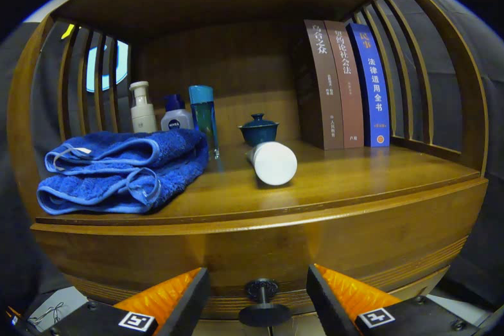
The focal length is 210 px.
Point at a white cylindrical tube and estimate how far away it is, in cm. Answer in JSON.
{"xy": [273, 162], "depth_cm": 17.0}
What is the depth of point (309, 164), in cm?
23.8
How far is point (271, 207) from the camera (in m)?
0.141
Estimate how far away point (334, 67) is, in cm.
25.9
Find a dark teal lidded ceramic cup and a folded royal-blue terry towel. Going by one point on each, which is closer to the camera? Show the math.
Dark teal lidded ceramic cup: pixel (259, 129), depth ~ 34.1 cm
Folded royal-blue terry towel: pixel (123, 171), depth ~ 15.0 cm
Comparison: 15.0 < 34.1
Answer: folded royal-blue terry towel
